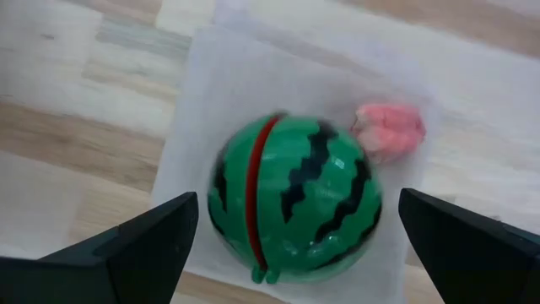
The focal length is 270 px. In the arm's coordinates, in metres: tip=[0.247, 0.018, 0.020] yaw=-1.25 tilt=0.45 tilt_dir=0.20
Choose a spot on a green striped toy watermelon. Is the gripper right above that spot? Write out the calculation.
Green striped toy watermelon: at (291, 198)
Where the gripper would land: (297, 202)
Offset right in the image ~ -0.006 m
Offset up in the image ~ 0.003 m
Image right, in the arm's axes = (cos(yaw), sin(yaw)) = (cos(-1.25), sin(-1.25)) = (0.315, -0.949)
Image up, in the arm's axes = (-sin(yaw), cos(yaw)) = (0.949, 0.315)
Move = offset right * image right + offset up * image up = -0.006 * (0.315, -0.949) + 0.003 * (0.949, 0.315) = (0.001, 0.007) m
Target = tip + move = (0.247, 0.018) + (0.001, 0.007) = (0.248, 0.025) m
Distance to move = sqrt(0.001**2 + 0.007**2) = 0.007 m
Lined up (within 0.02 m)? 0.007 < 0.02, so yes
